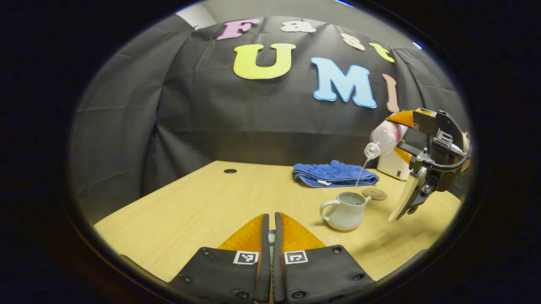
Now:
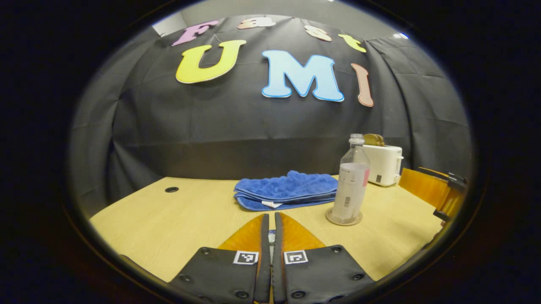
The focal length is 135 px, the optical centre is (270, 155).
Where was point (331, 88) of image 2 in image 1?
[367, 96]
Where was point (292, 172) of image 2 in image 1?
[335, 161]
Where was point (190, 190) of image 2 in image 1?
[248, 171]
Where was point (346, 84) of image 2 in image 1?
[378, 92]
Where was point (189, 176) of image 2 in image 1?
[241, 161]
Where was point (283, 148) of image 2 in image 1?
[328, 142]
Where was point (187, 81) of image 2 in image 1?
[246, 76]
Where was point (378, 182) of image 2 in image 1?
[398, 176]
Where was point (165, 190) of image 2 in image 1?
[224, 171]
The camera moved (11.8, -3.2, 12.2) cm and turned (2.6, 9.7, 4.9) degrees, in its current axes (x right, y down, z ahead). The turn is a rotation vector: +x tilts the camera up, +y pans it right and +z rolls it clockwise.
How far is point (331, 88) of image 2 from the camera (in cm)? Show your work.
In image 1: (367, 96)
Lens distortion: too large to triangulate
Estimated depth ≈ 53.1 cm
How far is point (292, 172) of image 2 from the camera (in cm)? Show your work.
In image 1: (335, 161)
Lens distortion: too large to triangulate
Estimated depth ≈ 47.2 cm
